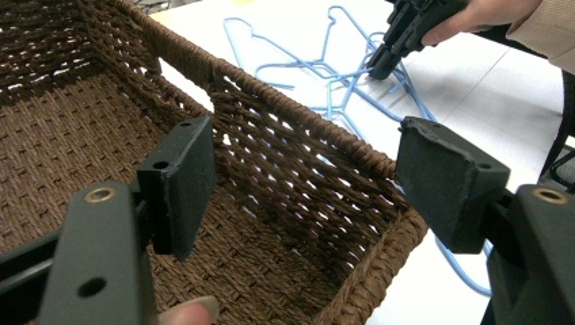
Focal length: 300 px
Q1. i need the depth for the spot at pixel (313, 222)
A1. about 18.8 centimetres

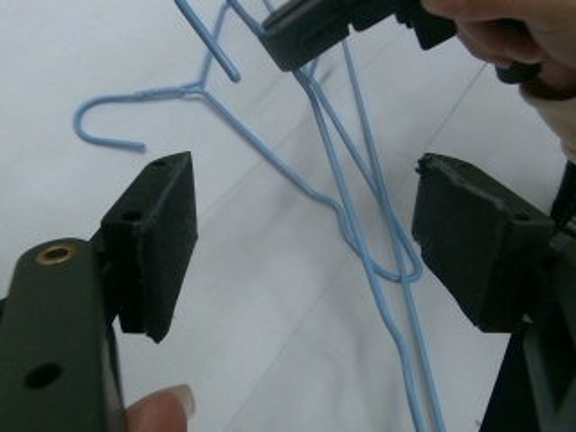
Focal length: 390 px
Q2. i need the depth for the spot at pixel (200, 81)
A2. about 32.4 centimetres

